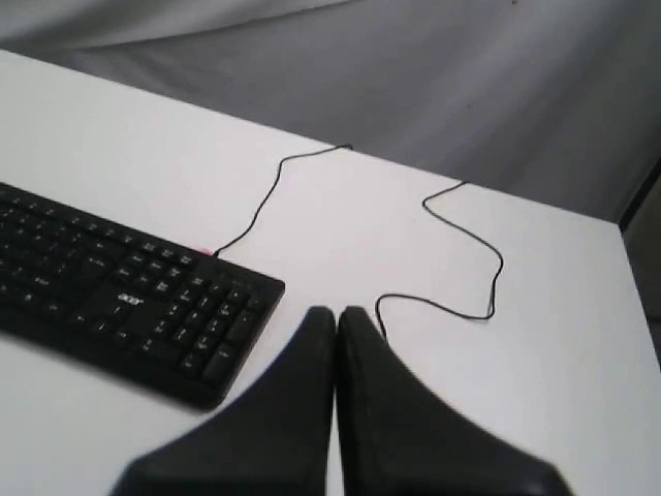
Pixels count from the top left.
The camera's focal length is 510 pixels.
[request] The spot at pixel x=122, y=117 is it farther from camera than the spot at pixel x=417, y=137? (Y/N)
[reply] N
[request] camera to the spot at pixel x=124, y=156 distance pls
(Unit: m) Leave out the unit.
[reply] 0.632
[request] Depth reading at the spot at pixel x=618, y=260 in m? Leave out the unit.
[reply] 0.640
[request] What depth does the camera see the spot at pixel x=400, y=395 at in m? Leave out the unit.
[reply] 0.077
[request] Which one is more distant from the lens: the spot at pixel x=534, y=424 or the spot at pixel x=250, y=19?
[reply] spot at pixel x=250, y=19
